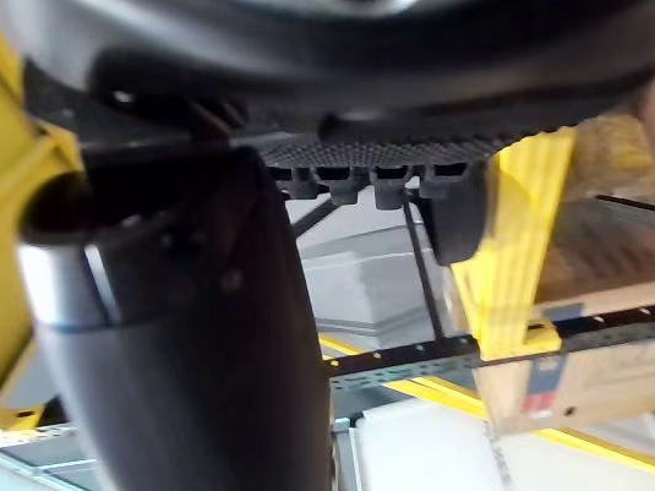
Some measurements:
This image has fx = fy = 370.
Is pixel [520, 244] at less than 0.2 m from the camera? no
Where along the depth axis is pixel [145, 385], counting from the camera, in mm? The camera is 53 mm from pixel [145, 385].
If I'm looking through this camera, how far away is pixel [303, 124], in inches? It's about 2.5 in away.
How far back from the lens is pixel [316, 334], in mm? Roughly 87 mm from the viewpoint.
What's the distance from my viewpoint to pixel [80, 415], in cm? Roughly 5.5 cm.
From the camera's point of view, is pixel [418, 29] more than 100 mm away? no
